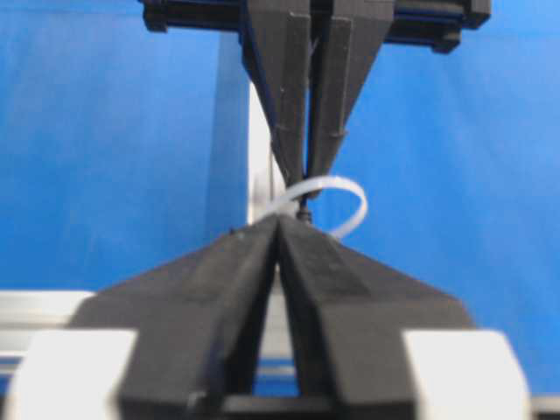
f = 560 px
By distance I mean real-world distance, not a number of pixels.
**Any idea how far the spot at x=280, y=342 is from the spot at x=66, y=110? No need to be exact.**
0.21 metres

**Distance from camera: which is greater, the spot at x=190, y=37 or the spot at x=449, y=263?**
the spot at x=190, y=37

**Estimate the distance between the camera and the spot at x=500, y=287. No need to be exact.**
0.29 metres

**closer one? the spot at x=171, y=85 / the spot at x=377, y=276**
the spot at x=377, y=276

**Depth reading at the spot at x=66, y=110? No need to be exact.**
0.34 metres

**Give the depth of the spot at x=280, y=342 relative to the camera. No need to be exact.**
0.23 metres

